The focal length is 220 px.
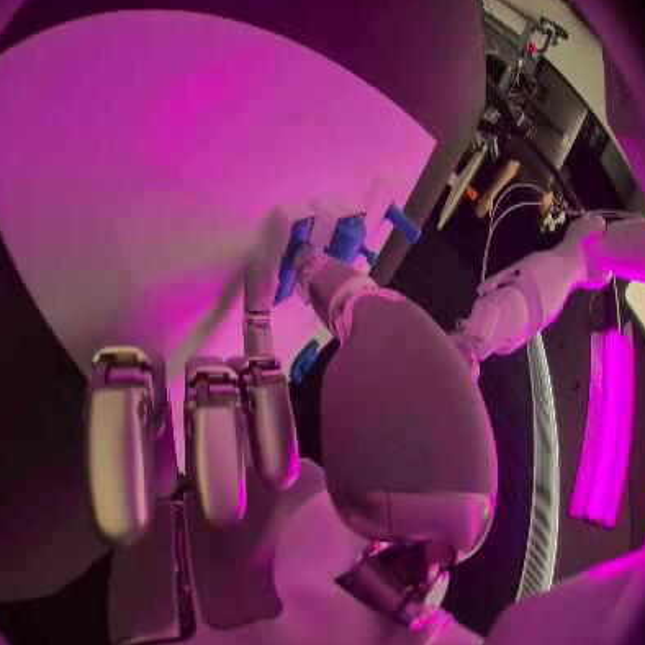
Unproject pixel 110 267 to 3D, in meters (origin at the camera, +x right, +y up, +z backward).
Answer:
(-0.074, 0.017, -0.054)

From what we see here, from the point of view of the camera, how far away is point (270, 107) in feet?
0.241

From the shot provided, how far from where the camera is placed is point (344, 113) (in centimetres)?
10.7

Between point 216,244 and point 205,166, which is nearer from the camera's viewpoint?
point 205,166

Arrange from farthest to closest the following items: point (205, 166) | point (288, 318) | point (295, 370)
point (295, 370) → point (288, 318) → point (205, 166)

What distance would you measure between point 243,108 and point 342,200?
0.100 meters

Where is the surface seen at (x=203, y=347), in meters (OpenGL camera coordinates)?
(-0.077, -0.013, -0.130)

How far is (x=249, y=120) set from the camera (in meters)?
0.070

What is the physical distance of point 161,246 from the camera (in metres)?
0.070

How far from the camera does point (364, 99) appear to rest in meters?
0.110

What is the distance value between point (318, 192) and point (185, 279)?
0.091m

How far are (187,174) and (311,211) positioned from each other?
75mm

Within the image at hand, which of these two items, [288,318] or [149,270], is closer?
[149,270]

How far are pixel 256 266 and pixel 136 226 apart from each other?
0.073 meters

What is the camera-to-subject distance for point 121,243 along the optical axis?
0.054 meters

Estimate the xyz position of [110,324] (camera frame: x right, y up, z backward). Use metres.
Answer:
(-0.086, 0.000, -0.064)

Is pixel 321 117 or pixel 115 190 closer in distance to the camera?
pixel 115 190

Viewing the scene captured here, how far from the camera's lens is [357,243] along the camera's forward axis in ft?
0.486

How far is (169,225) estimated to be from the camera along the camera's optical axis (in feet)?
0.223

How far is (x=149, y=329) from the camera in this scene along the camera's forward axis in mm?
85

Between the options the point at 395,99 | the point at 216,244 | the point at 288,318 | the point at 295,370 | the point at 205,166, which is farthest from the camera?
the point at 295,370

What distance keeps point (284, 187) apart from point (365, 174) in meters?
0.089

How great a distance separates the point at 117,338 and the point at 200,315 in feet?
0.156
